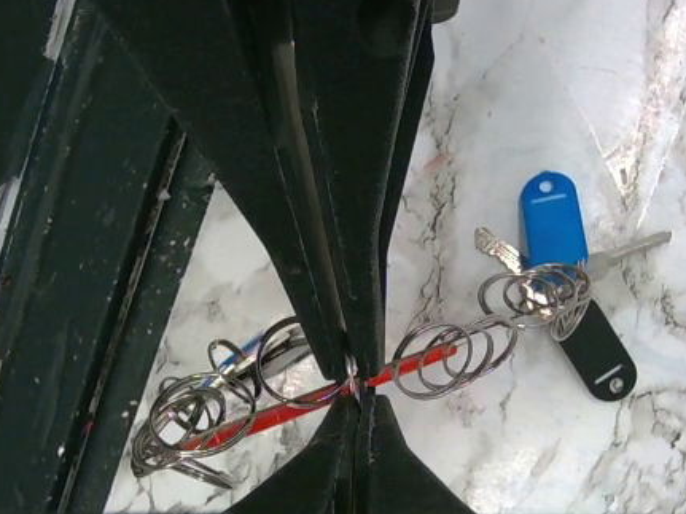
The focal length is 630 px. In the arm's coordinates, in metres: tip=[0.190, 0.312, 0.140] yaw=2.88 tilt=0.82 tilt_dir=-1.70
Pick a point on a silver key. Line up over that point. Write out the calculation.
Silver key: pixel (602, 260)
Spot straight below the gripper: (416, 352)
Gap right in the image ≈ 0.079 m
Gap up in the image ≈ 0.039 m
Image right, in the arm's axes = (cos(yaw), sin(yaw)) = (cos(2.88), sin(2.88)) = (-0.966, 0.259)
Image up, in the arm's axes = (-sin(yaw), cos(yaw)) = (-0.259, -0.966)
Move = gap right × image right + gap up × image up = 0.079 × (-0.966, 0.259) + 0.039 × (-0.259, -0.966) = (-0.086, -0.017) m
Goal = tip + move = (0.190, 0.312) + (-0.086, -0.017) = (0.104, 0.295) m
Length of the move = √((-0.086)² + (-0.017)²) = 0.088 m
Already lined up (within 0.02 m)? 0.088 ≥ 0.02, so no
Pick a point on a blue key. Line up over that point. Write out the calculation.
Blue key: pixel (549, 204)
Spot straight below the gripper: (416, 352)
Gap right in the image ≈ 0.056 m
Gap up in the image ≈ 0.061 m
Image right, in the arm's axes = (cos(yaw), sin(yaw)) = (cos(2.88), sin(2.88)) = (-0.966, 0.259)
Image up, in the arm's axes = (-sin(yaw), cos(yaw)) = (-0.259, -0.966)
Move = gap right × image right + gap up × image up = 0.056 × (-0.966, 0.259) + 0.061 × (-0.259, -0.966) = (-0.070, -0.044) m
Goal = tip + move = (0.190, 0.312) + (-0.070, -0.044) = (0.120, 0.268) m
Length of the move = √((-0.070)² + (-0.044)²) = 0.083 m
Already lined up (within 0.02 m)? 0.083 ≥ 0.02, so no
